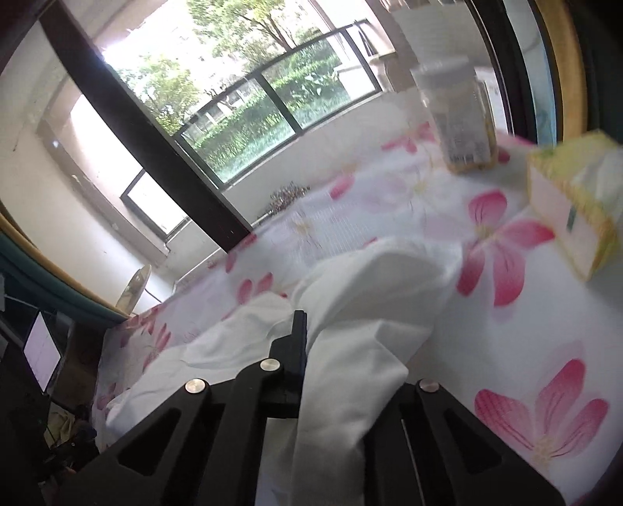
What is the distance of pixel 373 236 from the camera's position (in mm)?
229

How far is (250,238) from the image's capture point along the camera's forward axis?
0.397 meters

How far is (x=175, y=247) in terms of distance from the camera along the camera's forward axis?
6.291 ft

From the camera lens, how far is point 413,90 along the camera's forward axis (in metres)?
1.418

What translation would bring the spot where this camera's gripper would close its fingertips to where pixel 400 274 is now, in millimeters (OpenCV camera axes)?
(48, -28, -6)

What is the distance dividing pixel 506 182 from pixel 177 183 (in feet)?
1.589

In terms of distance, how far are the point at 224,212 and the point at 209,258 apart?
1751 mm

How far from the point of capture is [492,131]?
158 millimetres

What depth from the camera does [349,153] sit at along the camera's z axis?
1.683 m

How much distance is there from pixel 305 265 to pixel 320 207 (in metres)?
0.092

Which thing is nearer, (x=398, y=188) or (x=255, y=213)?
(x=398, y=188)

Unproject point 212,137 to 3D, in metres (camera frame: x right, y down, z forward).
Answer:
(-0.735, -0.922, 1.556)

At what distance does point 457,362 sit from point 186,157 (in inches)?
18.57

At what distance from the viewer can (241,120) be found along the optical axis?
5.035ft

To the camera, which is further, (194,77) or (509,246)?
(194,77)

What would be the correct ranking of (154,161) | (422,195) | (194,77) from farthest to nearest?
(194,77) > (154,161) > (422,195)

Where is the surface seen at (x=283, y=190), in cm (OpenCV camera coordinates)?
(-19.3, -51.6, 177.0)

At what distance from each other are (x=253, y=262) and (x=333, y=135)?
61.68 inches

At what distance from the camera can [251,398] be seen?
65 millimetres

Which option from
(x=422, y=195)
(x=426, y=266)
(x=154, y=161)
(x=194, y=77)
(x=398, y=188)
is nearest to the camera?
(x=426, y=266)

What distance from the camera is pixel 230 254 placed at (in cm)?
40.3

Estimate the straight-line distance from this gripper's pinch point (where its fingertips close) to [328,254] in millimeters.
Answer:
132

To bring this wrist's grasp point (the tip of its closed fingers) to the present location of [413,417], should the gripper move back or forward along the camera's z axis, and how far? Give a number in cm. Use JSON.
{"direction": "back", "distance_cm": 6.5}

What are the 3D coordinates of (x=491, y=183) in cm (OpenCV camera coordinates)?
(17.2, -7.0, 17.1)

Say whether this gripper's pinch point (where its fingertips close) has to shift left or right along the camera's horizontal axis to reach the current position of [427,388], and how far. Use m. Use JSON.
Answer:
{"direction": "right", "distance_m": 0.040}

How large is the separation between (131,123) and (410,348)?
1.643ft
